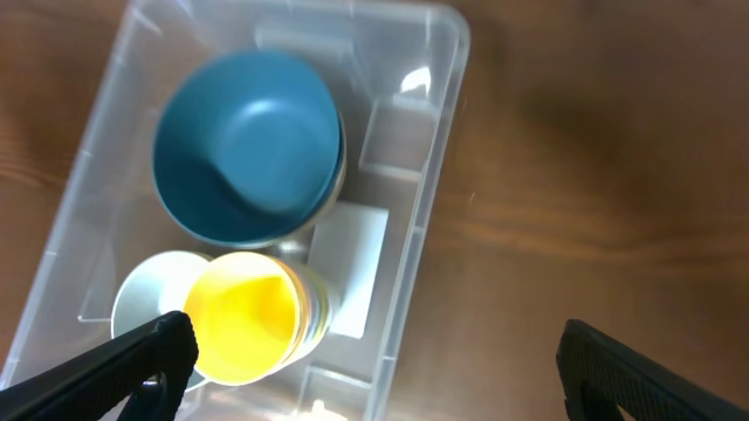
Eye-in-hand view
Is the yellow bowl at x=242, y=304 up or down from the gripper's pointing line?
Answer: Move the gripper down.
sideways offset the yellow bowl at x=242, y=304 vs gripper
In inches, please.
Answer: 3.8 in left.
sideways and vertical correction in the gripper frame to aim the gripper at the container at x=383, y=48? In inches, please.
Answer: Move 0.3 in right and 2.5 in up.
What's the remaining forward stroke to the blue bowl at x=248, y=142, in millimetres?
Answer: 299 mm.
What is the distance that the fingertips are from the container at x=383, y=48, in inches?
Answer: 10.1 in in a straight line.
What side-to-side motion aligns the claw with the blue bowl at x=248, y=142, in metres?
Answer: Approximately 0.124 m left.
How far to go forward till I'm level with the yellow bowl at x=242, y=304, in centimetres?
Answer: The yellow bowl at x=242, y=304: 15.3 cm.
